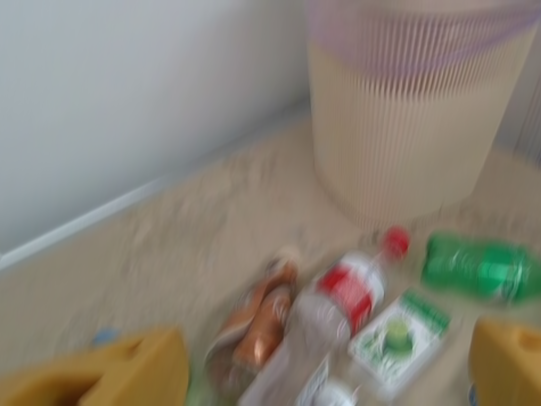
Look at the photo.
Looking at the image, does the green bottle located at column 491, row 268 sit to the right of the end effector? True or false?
true

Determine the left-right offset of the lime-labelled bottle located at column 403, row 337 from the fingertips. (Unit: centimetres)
7.4 cm right

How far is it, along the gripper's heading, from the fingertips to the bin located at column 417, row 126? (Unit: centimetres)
approximately 37.6 cm

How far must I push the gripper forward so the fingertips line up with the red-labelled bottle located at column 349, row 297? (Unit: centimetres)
approximately 25.5 cm

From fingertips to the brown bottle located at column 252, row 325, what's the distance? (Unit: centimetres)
approximately 32.0 cm

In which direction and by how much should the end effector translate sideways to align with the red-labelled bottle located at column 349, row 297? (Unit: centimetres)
2.3 cm right

